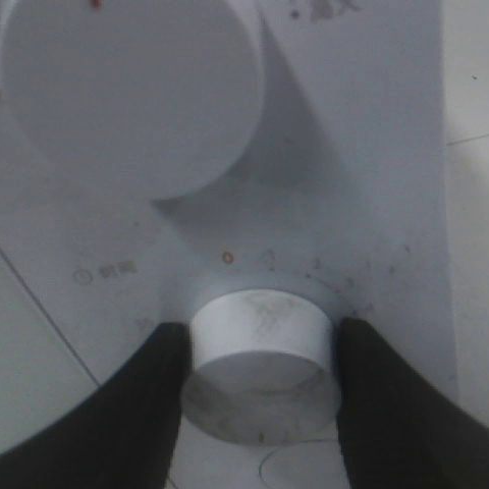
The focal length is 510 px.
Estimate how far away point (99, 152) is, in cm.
7.9
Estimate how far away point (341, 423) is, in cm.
11.1
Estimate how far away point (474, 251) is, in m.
0.284
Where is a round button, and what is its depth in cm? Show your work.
Pixel: (138, 94)
Endpoints: (4, 99), (262, 99)
Size in the image = 262 - 4 = 258 px
Actual size ≈ 3.7 cm
Distance from the camera = focal length × actual size / size in the image = 510 × 3.7 / 258 = 7.3 cm
